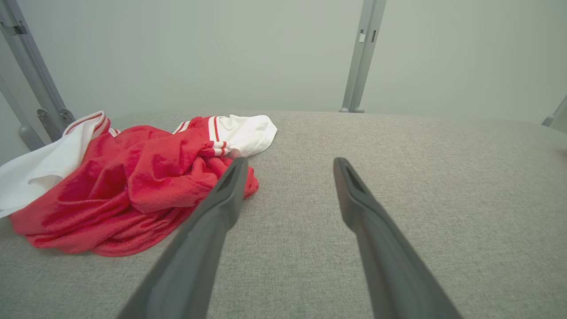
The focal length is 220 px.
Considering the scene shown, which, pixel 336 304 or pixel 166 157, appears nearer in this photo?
pixel 336 304

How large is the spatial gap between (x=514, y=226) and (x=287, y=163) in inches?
10.16

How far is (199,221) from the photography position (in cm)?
7.2

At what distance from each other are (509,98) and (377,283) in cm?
117.1

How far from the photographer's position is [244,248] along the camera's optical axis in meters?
0.188

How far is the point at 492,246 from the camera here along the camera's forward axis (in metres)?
0.199

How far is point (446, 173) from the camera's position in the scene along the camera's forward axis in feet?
0.919

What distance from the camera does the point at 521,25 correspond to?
0.650 m

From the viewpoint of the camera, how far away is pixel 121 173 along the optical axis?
0.636 ft

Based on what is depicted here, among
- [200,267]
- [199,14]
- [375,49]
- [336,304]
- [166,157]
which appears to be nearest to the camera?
[200,267]

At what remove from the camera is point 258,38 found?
1.915 feet

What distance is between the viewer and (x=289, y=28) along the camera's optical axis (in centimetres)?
58.0

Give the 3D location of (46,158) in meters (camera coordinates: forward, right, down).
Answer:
(0.190, -0.224, 0.005)

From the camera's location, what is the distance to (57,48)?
521mm

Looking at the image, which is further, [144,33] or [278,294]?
[144,33]

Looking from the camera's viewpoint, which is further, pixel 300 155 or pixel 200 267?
pixel 300 155

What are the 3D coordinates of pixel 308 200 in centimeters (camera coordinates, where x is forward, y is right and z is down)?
(23.2, 2.7, 5.1)

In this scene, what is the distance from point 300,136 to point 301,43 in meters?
0.392

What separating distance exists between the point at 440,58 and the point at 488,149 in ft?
1.633

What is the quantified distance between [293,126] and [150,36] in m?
0.476

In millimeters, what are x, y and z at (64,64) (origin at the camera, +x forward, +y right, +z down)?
(545, -595, -241)

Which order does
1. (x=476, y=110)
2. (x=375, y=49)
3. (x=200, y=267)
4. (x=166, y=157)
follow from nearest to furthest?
1. (x=200, y=267)
2. (x=166, y=157)
3. (x=375, y=49)
4. (x=476, y=110)

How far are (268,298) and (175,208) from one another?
4.37 inches
